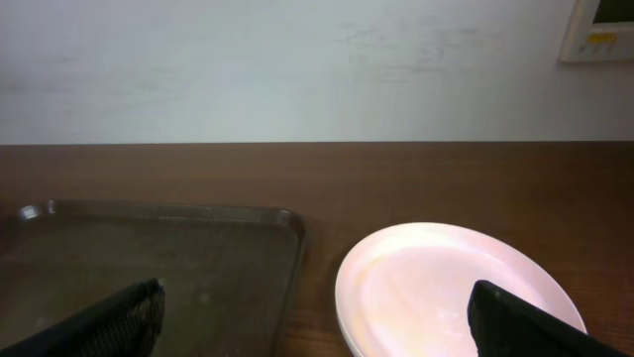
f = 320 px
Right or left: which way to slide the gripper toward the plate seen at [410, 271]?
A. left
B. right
B. right
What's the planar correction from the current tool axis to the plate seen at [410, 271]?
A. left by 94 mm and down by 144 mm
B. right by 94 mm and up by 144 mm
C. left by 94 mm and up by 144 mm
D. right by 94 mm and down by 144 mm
D. right by 94 mm and down by 144 mm
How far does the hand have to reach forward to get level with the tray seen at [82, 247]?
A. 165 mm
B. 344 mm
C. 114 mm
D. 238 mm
D. 238 mm
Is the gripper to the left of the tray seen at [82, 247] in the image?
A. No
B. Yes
A. No
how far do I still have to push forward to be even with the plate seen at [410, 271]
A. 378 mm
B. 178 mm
B. 178 mm
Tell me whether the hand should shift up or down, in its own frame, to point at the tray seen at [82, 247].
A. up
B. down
B. down
